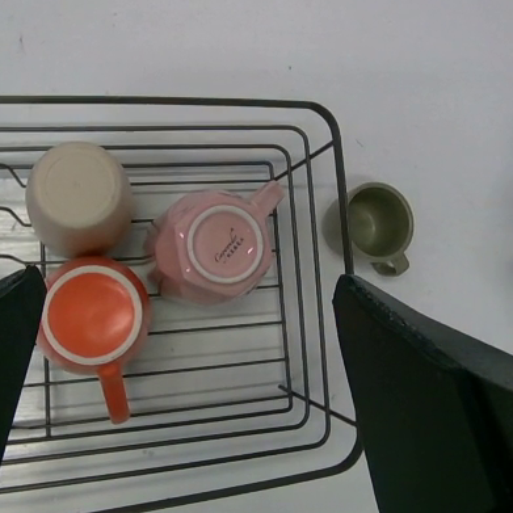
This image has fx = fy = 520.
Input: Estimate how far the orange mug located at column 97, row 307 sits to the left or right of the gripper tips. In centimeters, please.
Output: Left: 5.9 centimeters
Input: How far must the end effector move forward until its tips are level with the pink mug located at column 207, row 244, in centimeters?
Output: 10.5 centimeters
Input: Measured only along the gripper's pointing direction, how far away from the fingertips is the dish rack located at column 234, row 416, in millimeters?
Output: 66 millimeters
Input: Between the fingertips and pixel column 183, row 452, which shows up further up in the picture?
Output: The fingertips
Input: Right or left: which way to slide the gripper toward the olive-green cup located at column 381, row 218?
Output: Right
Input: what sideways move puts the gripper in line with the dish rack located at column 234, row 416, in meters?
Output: Right: 0.027 meters
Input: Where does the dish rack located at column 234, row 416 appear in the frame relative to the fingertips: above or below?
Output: Below
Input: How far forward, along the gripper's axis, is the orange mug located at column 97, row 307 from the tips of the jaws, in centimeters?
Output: 7.0 centimeters
